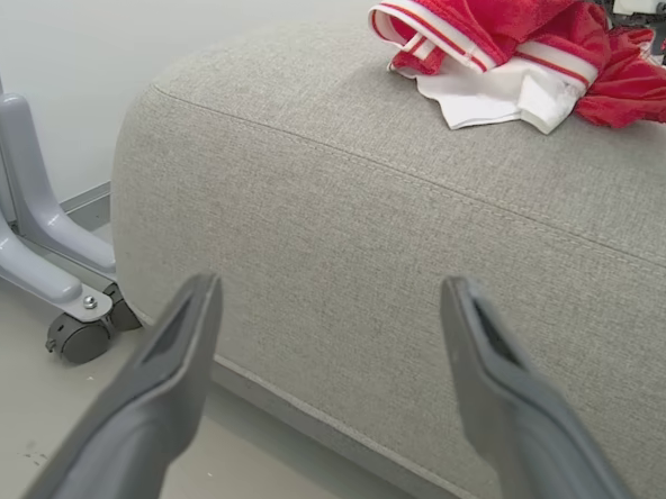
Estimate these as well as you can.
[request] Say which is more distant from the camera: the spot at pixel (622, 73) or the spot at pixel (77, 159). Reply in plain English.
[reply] The spot at pixel (77, 159) sits farther back.
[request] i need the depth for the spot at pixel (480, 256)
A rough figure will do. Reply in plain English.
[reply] It's roughly 337mm from the lens.
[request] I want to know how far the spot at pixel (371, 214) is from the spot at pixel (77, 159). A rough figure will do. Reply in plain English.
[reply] It's about 545mm.
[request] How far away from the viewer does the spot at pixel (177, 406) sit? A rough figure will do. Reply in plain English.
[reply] 84mm, roughly.
